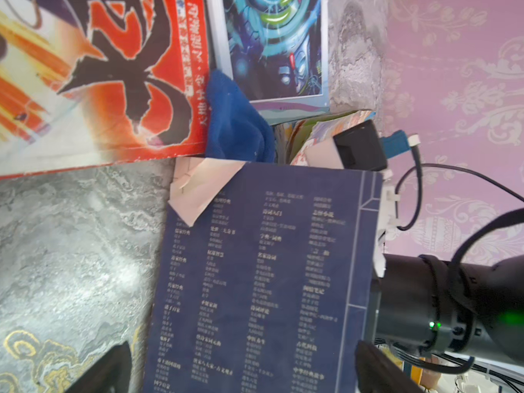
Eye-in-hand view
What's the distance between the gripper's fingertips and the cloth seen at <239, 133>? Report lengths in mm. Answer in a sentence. The distance from the fingertips to the cloth seen at <239, 133> is 143 mm.
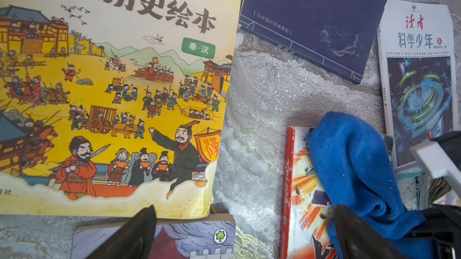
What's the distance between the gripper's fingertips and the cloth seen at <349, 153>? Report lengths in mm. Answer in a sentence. The distance from the fingertips to the cloth seen at <349, 153> is 160 mm.
